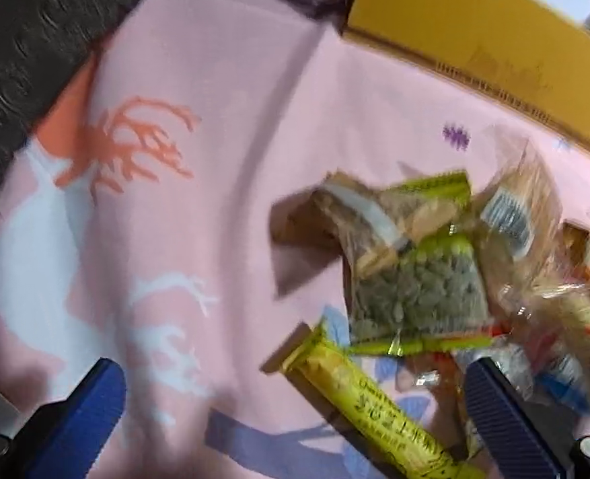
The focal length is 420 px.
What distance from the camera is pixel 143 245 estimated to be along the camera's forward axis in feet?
0.691

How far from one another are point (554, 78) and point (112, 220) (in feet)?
1.231

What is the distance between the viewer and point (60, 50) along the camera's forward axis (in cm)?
19.8

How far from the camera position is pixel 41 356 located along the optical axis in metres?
0.182

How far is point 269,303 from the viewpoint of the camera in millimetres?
228

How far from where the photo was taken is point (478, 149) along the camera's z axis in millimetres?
320

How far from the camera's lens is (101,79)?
0.843 feet

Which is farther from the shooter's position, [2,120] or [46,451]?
[2,120]

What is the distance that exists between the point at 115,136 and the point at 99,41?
0.066 meters

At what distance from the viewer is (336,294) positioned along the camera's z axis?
0.238m

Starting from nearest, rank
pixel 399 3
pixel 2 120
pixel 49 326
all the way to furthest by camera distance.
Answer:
pixel 2 120 < pixel 49 326 < pixel 399 3

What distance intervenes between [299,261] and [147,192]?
9.7 cm

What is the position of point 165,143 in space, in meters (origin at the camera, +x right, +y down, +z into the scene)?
(-0.083, -0.062, 0.252)

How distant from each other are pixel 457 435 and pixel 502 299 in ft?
0.277

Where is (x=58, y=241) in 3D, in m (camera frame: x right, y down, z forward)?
(-0.138, 0.001, 0.215)

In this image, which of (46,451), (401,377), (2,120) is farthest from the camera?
(401,377)

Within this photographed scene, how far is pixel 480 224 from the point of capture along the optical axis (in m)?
0.198

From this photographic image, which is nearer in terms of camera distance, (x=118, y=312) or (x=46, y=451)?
(x=46, y=451)

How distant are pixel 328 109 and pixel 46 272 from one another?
0.227 meters

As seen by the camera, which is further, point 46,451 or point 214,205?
point 214,205

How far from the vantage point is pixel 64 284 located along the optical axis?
0.205m

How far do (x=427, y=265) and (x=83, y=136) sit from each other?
230mm

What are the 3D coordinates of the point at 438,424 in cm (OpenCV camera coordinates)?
(8.3, 10.7, 21.2)
